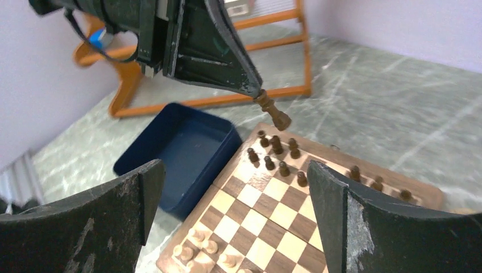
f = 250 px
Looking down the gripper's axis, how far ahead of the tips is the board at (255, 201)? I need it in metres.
It's 0.081 m.

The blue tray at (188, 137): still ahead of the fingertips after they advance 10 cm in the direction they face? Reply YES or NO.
YES

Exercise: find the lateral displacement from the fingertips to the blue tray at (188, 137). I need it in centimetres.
Around 11.6 cm to the left.

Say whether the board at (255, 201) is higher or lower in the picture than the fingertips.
The board at (255, 201) is lower in the picture.

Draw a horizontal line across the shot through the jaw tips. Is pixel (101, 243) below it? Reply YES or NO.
YES.

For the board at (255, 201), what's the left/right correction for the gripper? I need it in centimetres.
Roughly 2.0 cm to the right for the board at (255, 201).

